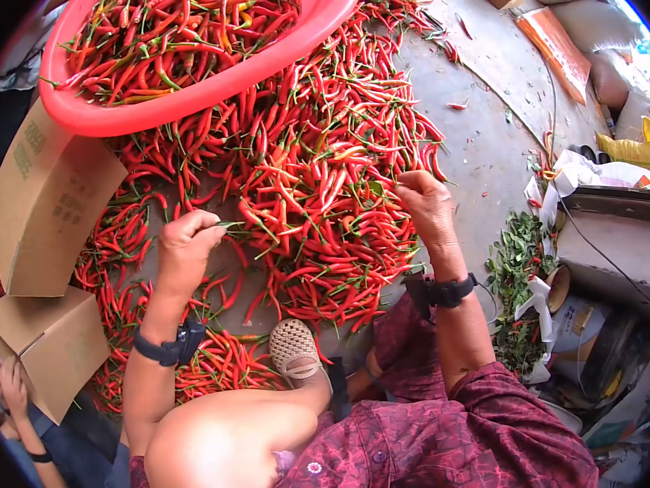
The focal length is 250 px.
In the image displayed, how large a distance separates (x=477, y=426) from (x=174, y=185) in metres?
0.595

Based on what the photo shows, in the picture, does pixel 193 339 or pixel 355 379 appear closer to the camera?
pixel 193 339

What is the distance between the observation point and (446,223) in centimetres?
31.3

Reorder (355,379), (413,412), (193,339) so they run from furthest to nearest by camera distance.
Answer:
(355,379)
(193,339)
(413,412)

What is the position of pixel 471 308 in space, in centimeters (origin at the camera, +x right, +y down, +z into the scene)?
(20.1, 8.8, 29.4)

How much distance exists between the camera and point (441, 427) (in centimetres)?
17.3

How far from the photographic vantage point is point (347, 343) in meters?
0.498

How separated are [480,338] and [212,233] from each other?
38.5cm

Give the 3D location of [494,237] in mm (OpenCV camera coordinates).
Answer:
(427, -20, 528)

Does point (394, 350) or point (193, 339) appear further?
point (394, 350)

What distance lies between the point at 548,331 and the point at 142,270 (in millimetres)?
1079

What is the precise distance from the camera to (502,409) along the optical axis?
6.82 inches

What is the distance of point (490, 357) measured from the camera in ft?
0.882

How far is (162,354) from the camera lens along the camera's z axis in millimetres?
226

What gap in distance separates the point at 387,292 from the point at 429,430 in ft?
1.098

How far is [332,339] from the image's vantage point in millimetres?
498

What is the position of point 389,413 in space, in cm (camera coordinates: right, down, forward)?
(7.0, 18.5, 22.2)

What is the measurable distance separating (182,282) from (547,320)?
86.7cm

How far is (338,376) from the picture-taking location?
50.7 centimetres

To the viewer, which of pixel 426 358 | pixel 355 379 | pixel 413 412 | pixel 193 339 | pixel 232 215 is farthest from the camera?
pixel 355 379

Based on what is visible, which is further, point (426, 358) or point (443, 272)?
point (426, 358)

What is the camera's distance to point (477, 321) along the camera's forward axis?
291mm

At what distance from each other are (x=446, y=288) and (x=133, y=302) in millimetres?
620
